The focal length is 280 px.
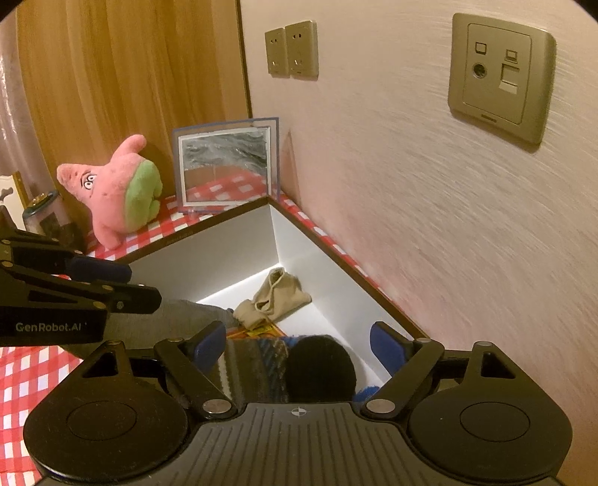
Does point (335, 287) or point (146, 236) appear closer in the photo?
point (335, 287)

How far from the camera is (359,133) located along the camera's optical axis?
302 mm

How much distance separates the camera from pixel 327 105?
33.5cm

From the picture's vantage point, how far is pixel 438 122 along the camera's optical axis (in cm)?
19.7

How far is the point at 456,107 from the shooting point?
6.77 inches

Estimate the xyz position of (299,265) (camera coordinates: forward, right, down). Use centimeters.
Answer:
(34.5, 0.1, 0.9)

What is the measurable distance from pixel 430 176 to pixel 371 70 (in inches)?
5.06

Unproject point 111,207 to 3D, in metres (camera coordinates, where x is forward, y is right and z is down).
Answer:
(0.440, -0.354, -0.097)

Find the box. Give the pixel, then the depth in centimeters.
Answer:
(224, 254), 35.3 centimeters

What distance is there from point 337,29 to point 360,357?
0.381 m

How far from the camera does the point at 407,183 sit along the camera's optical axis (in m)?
0.266

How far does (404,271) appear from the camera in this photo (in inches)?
12.75

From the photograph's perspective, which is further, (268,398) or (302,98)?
(302,98)

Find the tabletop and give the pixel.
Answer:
(29, 366)

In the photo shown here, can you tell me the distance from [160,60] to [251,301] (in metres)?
0.525

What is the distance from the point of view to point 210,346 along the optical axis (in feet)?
0.342

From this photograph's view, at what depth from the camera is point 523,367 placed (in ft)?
0.598

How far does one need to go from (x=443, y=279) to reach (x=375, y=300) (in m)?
0.101

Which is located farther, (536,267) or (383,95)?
(383,95)
